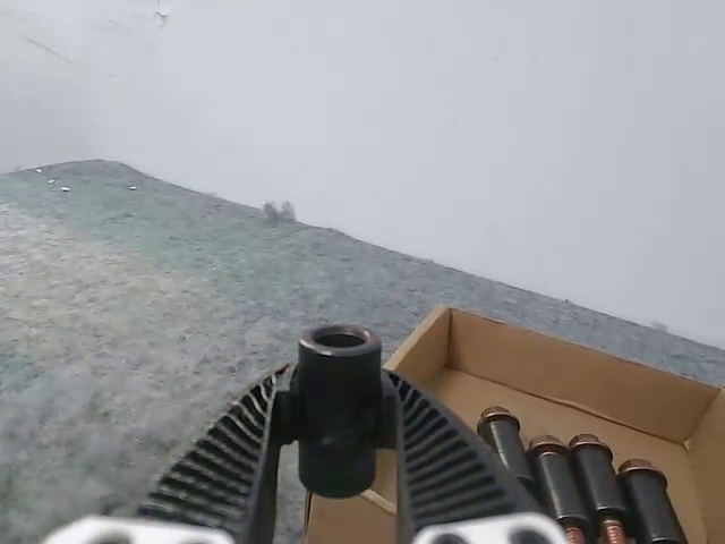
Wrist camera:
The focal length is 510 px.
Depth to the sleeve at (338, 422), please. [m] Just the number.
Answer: 0.112
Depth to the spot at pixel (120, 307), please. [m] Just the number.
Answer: 0.342
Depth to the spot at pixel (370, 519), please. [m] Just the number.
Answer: 0.169
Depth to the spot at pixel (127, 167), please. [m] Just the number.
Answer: 0.671
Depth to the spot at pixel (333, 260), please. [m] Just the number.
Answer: 0.465
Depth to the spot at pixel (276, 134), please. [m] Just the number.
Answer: 0.536
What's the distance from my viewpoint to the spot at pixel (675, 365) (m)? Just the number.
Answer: 0.355
